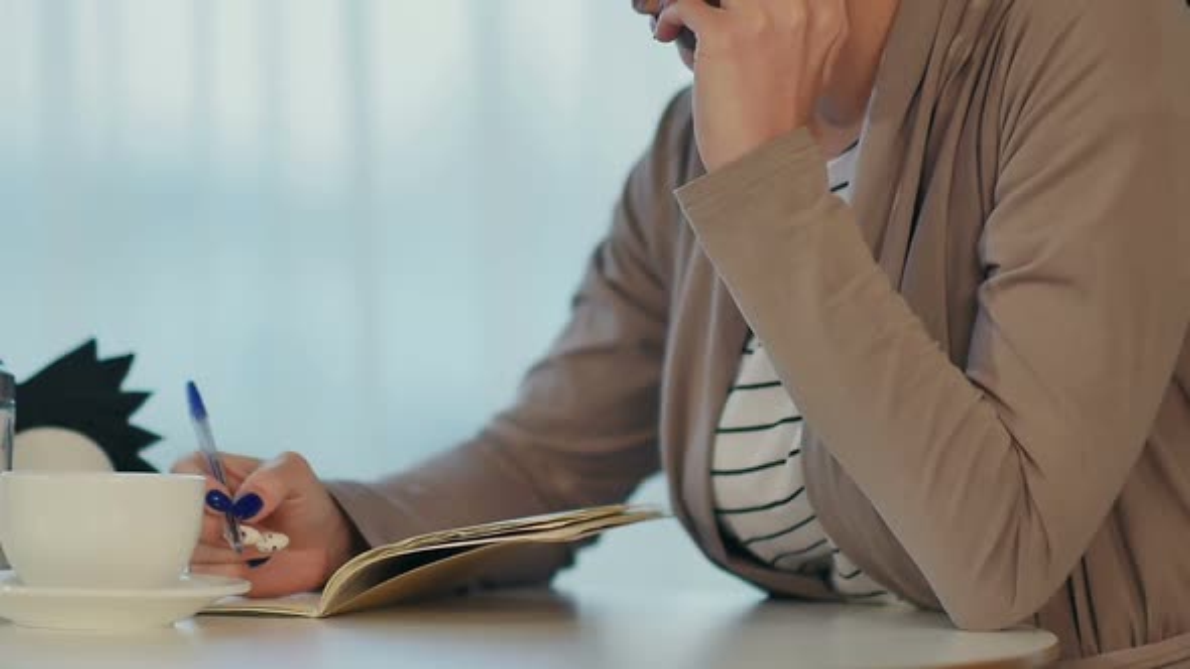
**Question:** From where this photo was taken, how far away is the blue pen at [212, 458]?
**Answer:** I'd estimate 1785 mm.

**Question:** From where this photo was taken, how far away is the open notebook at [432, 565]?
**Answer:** I'd estimate 1679 mm.

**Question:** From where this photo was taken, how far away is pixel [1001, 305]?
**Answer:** I'd estimate 1648 mm.

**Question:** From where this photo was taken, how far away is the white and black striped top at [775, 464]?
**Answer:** I'd estimate 1898 mm.

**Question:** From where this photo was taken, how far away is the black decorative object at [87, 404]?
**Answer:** I'd estimate 1886 mm.

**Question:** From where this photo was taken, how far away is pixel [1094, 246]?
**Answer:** I'd estimate 1626 mm.

